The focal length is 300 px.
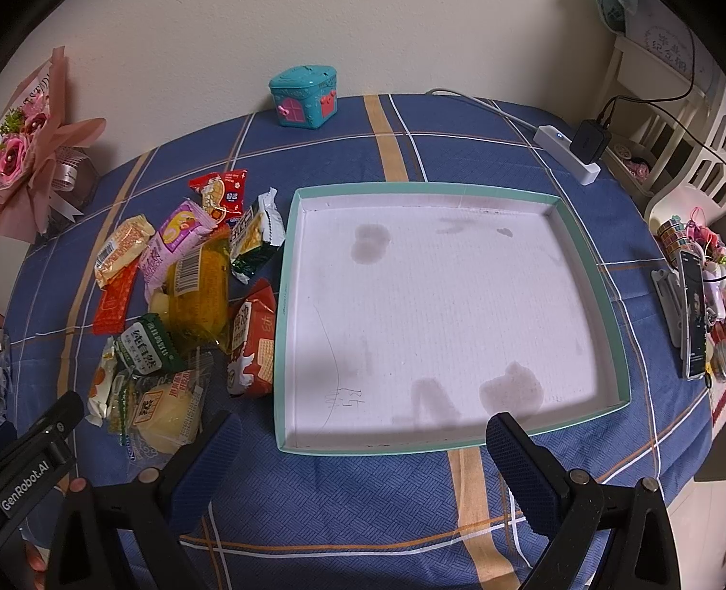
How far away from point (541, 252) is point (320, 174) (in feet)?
0.840

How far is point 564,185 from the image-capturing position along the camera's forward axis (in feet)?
1.061

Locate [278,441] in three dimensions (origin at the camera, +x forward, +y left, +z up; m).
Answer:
(0.166, 0.055, -0.092)

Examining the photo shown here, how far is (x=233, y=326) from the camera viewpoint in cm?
21.6

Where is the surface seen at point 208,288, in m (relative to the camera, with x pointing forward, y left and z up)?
(0.206, 0.118, 0.007)

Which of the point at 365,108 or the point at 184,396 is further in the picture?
the point at 365,108

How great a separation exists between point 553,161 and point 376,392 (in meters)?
0.424

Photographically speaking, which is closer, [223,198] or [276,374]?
[276,374]

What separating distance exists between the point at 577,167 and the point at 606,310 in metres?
0.249

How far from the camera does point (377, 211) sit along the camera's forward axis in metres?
0.286

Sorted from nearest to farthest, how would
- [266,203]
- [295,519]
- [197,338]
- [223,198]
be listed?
1. [295,519]
2. [197,338]
3. [266,203]
4. [223,198]

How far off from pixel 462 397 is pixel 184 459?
0.190 m

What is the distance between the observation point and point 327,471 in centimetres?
17.9

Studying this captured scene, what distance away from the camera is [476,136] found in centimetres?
36.4

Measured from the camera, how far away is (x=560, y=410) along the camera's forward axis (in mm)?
191

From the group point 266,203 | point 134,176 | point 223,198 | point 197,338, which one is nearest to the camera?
point 197,338

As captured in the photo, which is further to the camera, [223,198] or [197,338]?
[223,198]

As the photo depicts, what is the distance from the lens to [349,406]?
0.661 ft

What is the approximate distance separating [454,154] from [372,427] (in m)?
0.331

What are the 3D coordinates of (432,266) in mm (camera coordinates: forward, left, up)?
(255, -61, 26)

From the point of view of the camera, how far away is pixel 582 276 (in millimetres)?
244

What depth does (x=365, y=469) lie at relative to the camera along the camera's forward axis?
0.588ft

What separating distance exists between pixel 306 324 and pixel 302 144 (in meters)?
0.260
